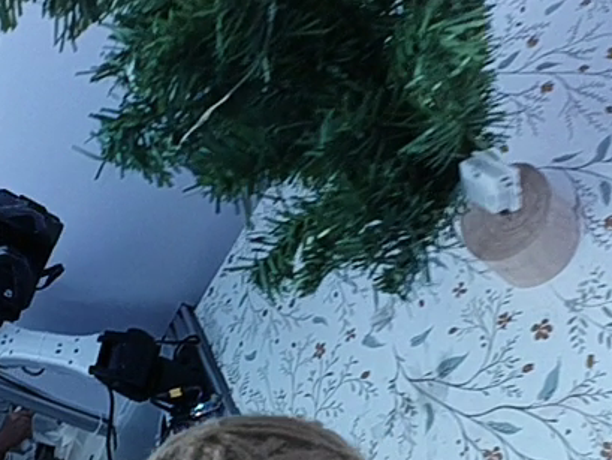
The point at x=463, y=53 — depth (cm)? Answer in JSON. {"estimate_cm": 19.0}
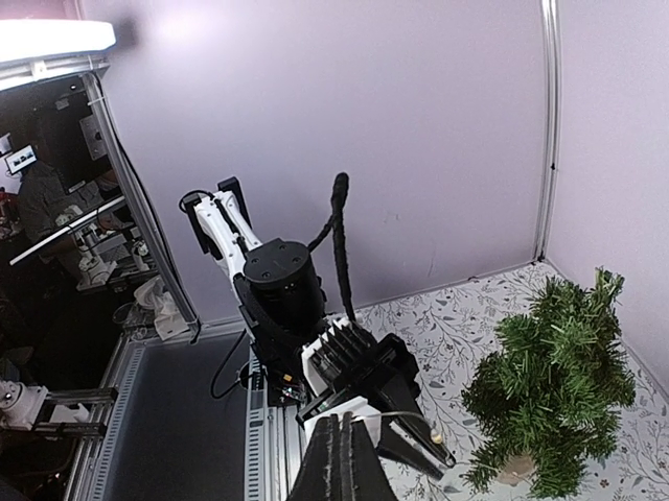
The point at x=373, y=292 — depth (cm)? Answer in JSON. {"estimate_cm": 96.7}
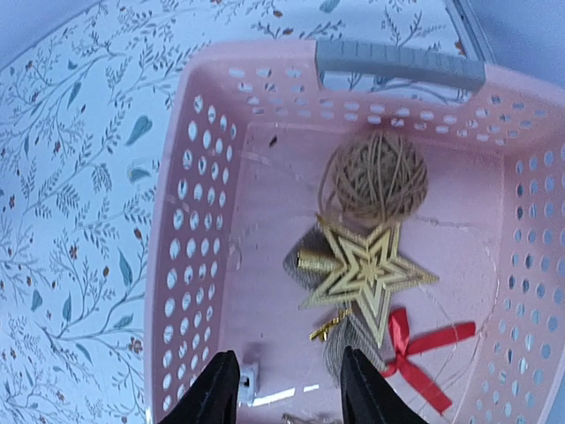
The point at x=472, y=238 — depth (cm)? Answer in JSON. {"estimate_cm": 17.6}
